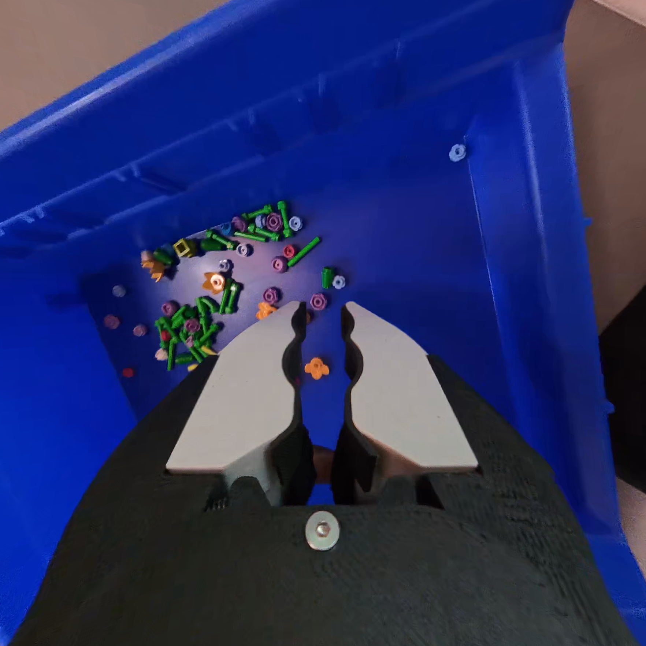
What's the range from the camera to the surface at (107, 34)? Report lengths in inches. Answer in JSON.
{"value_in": 6.8}
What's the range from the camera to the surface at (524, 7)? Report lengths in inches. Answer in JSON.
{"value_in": 3.1}
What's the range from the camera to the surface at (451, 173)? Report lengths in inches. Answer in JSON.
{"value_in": 5.9}
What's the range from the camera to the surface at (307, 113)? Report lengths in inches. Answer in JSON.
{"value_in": 3.9}
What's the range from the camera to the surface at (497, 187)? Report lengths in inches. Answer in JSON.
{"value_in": 5.1}
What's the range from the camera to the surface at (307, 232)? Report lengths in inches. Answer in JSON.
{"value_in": 6.7}
